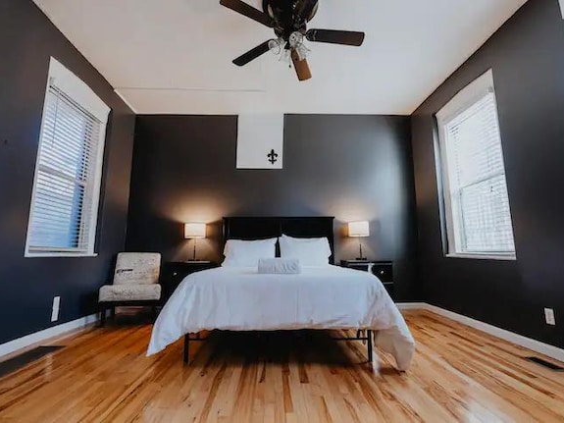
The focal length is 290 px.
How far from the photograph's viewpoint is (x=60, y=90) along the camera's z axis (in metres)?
2.96

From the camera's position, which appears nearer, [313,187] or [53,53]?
[53,53]

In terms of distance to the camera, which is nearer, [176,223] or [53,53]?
[53,53]

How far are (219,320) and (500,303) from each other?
2.69m

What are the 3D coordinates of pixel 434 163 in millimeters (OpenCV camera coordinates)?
(2094, -661, 4064)

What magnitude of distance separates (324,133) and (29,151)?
11.9ft

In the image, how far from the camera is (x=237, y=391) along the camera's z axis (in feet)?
5.64

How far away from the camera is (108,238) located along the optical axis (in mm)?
3845

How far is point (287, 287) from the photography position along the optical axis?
6.96 feet

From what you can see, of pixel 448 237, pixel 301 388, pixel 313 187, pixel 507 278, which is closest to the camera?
pixel 301 388

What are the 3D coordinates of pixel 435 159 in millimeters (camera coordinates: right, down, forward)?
(2097, -711, 4045)

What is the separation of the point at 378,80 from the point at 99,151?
3.63 meters

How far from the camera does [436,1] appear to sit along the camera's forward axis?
8.45 feet

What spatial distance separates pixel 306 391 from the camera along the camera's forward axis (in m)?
1.72

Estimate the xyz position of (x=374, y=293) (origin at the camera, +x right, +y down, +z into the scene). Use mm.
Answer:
(664, 593, 2122)

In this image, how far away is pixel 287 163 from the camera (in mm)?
4583

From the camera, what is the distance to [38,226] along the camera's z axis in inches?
109

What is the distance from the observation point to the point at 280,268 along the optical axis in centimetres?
239

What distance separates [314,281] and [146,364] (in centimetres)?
136

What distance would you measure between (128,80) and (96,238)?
2.03 metres

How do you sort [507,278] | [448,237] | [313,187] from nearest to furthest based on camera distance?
1. [507,278]
2. [448,237]
3. [313,187]

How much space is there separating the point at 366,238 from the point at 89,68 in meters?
4.20
